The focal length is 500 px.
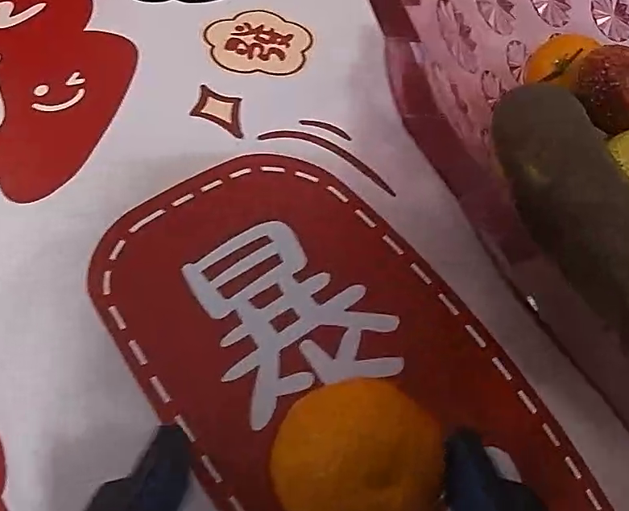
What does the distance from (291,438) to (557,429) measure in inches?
3.52

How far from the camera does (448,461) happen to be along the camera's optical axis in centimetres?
10.3

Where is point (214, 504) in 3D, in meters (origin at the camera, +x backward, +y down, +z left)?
(-0.115, 0.064, 0.026)

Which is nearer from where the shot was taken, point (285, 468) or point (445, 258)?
point (285, 468)

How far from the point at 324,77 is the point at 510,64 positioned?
0.079 m

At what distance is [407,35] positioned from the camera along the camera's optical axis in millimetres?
116

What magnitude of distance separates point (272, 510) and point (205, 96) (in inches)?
6.12

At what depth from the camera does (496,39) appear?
0.180 m

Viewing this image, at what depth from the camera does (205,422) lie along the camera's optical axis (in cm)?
12.7

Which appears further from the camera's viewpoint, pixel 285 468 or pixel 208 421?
pixel 208 421

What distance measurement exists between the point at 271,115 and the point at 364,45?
0.225ft

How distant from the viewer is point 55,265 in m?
0.146

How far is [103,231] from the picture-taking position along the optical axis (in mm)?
155

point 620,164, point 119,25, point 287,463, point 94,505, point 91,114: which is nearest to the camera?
point 94,505

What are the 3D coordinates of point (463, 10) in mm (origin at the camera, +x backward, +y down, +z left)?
(-166, -94, -56)

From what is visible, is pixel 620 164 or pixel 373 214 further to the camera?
pixel 373 214

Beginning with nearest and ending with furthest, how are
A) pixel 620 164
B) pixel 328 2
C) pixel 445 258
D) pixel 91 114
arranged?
pixel 620 164, pixel 445 258, pixel 91 114, pixel 328 2

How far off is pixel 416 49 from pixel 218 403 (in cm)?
10.7

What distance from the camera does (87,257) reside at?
149 mm

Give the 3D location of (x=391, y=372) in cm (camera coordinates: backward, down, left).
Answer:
(-14.0, 3.4, -2.2)

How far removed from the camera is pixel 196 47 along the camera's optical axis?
210 millimetres

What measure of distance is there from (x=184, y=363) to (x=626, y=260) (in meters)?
0.117

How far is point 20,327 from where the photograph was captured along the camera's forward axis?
5.29 inches
